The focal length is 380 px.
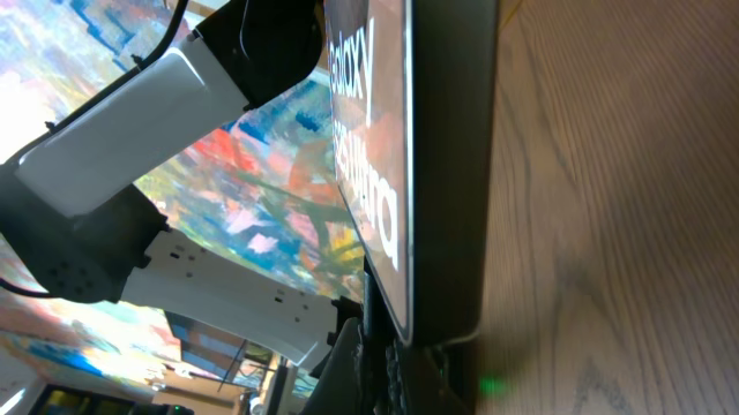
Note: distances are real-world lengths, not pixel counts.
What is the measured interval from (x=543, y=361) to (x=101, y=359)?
13.118 ft

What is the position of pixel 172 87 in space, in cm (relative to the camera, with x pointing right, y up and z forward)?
(-12.6, 7.8, 24.3)

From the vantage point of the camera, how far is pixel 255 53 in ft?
0.758

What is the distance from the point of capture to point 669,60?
0.306 m

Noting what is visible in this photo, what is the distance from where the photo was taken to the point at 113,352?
301.7cm

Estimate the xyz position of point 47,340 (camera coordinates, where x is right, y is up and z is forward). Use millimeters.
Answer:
(-2648, -1127, 3090)

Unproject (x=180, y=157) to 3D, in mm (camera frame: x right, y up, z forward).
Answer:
(-537, 140, 1083)

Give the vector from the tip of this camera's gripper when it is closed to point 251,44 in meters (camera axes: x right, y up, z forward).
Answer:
(-0.070, 0.134, 0.135)

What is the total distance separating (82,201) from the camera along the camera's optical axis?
28.1 centimetres

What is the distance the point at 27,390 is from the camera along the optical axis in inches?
159.94

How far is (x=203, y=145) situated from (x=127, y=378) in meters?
3.709

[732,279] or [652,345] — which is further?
[652,345]

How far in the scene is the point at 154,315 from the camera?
225.4cm

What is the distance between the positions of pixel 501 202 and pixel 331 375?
44.5 cm

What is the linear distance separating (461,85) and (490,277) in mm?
444

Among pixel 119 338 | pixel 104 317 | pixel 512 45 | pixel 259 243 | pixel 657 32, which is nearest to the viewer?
pixel 657 32

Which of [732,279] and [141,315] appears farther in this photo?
[141,315]

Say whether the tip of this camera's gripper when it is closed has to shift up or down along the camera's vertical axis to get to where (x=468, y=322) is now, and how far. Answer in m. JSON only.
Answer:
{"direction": "up", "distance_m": 0.023}

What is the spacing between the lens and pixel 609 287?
28.9 centimetres

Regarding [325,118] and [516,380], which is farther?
[325,118]

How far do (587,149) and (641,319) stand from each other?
0.562 feet

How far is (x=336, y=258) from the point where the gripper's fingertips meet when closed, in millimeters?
1300

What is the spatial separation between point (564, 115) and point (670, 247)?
0.670 ft

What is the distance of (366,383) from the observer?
66 mm

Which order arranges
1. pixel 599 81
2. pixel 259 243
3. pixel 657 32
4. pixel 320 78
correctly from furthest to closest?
pixel 259 243 → pixel 320 78 → pixel 599 81 → pixel 657 32

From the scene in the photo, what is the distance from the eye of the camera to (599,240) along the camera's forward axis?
31.2 cm

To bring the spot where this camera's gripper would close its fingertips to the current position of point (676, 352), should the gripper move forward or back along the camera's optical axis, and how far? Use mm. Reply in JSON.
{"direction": "forward", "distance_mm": 135}
